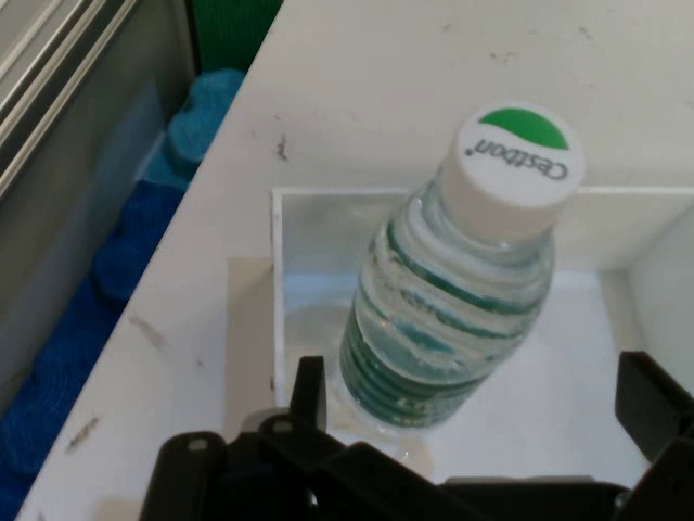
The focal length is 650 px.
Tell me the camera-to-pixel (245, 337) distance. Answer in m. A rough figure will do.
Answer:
About 0.33 meters
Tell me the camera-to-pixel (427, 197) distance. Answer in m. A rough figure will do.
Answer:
About 0.18 meters
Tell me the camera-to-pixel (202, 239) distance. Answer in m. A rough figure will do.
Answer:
About 0.36 meters
